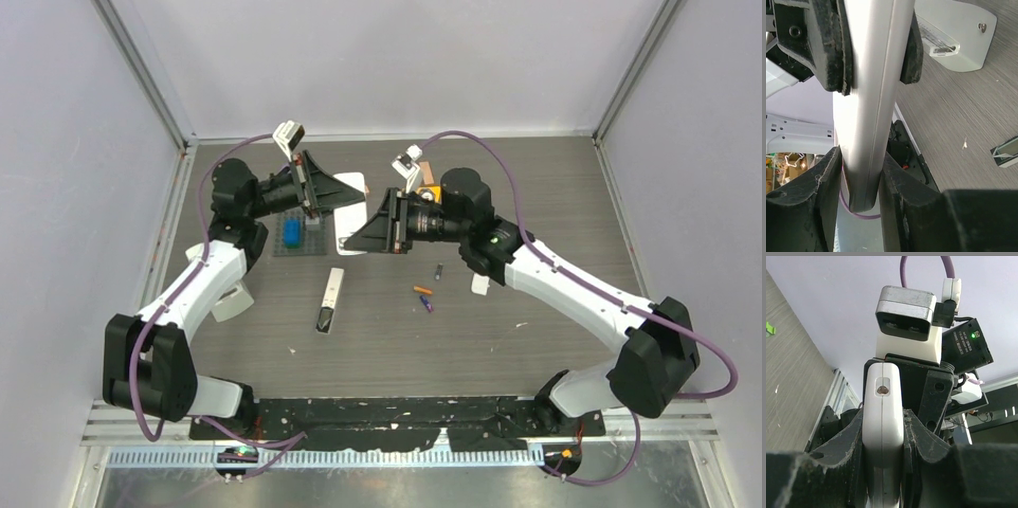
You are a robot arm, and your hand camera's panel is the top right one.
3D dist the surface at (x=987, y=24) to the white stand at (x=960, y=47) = 71 mm
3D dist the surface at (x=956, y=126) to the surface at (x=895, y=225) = 426 mm
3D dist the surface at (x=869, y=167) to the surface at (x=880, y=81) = 43 mm
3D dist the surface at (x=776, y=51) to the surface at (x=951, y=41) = 305 mm
